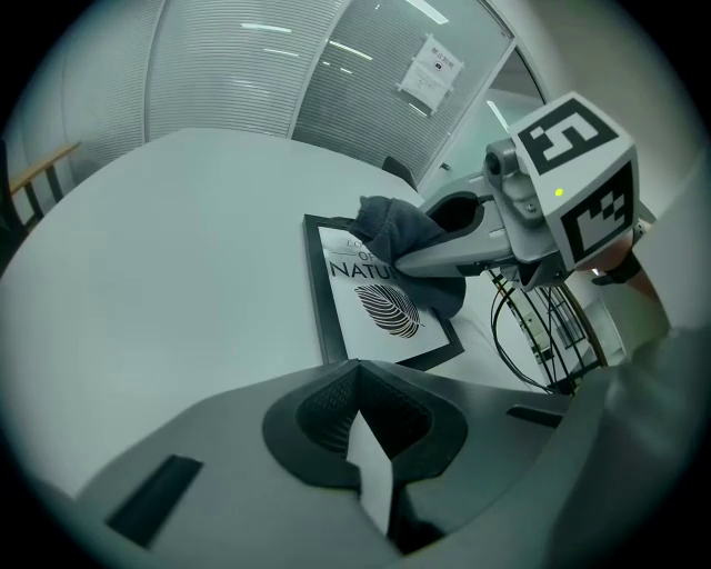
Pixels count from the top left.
**I'd like to know which is nearer the camera: the cloth at (402,232) or the spot at pixel (427,207). Return JSON.**
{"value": "cloth at (402,232)"}

**I'd like to know which is nearer the camera: the spot at pixel (411,382) or the spot at pixel (212,247). Return JSON.**
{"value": "spot at pixel (411,382)"}

**I'd like to know which is nearer the camera: the spot at pixel (232,342) or the spot at pixel (357,152). Return JSON.**
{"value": "spot at pixel (232,342)"}

**I'd like to know which is nearer the camera: the spot at pixel (447,282) or the spot at pixel (426,387). Return JSON.**
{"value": "spot at pixel (426,387)"}

**Please estimate how far the cloth at (402,232) lies from the spot at pixel (411,382). I need it in millimeters. Return JSON.**
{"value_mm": 108}

**How far apart, point to point, are the spot at pixel (427,207) and the spot at pixel (447,282), in millimeters? Return JSON.**
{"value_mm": 78}

